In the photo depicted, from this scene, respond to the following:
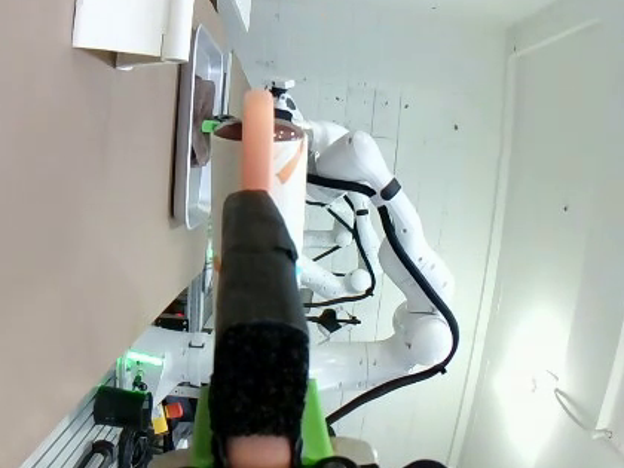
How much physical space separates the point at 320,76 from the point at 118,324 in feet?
11.629

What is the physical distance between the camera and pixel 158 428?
1.200 meters

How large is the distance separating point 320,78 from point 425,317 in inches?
124.81

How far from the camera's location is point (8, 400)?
1.139 feet

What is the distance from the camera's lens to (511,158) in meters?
3.821

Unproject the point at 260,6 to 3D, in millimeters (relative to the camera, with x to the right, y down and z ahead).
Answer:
(-360, -1745, 3854)

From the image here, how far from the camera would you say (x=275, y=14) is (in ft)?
12.657

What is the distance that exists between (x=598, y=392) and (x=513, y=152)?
2.014 m

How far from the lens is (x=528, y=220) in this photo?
3.485 m

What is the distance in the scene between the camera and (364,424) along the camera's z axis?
4330mm

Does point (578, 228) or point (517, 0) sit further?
point (517, 0)

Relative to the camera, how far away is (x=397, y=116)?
3945 mm

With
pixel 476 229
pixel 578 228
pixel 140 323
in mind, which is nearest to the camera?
pixel 140 323

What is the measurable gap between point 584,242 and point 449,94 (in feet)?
5.606

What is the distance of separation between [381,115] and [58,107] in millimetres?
3692

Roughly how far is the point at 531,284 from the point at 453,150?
1193mm

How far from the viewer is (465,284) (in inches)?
162.03

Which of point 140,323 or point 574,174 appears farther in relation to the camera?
point 574,174

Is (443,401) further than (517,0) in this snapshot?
Yes

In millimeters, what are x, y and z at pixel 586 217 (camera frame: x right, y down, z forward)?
(1488, -111, 2663)

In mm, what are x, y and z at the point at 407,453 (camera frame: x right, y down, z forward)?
(868, 1895, 4363)

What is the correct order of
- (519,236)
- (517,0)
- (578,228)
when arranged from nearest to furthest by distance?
(578,228)
(517,0)
(519,236)

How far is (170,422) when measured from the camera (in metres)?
1.294
